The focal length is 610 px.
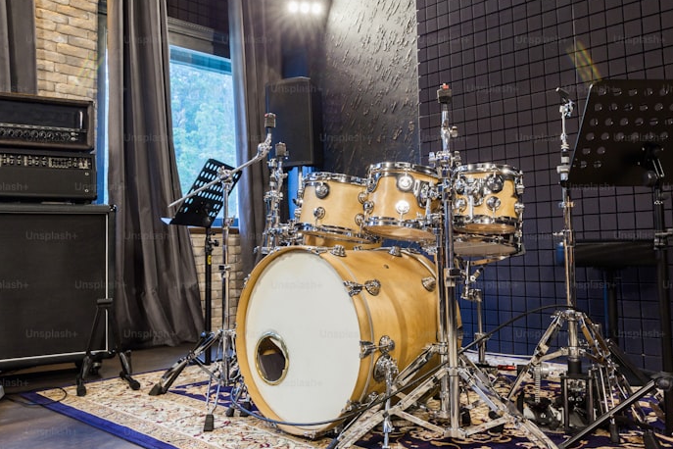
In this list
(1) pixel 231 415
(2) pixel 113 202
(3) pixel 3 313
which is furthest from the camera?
(2) pixel 113 202

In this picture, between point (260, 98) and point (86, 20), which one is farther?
point (260, 98)

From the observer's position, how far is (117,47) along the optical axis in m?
4.70

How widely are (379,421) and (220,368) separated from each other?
138 cm

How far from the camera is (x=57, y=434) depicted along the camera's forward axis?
252cm

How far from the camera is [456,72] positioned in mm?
4531

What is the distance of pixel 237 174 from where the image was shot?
10.4 feet

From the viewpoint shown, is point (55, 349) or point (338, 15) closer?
point (55, 349)

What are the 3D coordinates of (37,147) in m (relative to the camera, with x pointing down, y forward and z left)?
(-0.44, 3.47, 1.70)

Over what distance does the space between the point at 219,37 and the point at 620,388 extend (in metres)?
4.63

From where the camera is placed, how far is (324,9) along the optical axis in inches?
230

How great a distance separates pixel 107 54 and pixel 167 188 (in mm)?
1138

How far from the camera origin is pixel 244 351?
2.61m

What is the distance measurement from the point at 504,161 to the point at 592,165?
2.18 m

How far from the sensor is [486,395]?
2114mm

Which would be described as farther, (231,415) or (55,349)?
(55,349)

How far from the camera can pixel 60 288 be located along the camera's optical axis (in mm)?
3442

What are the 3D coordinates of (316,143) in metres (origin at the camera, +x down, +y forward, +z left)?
(-0.71, 5.28, 0.17)

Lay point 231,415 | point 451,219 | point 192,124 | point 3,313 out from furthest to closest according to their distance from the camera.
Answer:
point 192,124 → point 3,313 → point 231,415 → point 451,219

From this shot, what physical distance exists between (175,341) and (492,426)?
3213 mm

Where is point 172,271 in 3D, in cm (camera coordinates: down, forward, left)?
(37, 488, 131)

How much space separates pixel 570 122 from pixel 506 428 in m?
2.25

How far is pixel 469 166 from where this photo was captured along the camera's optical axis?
2.59 metres
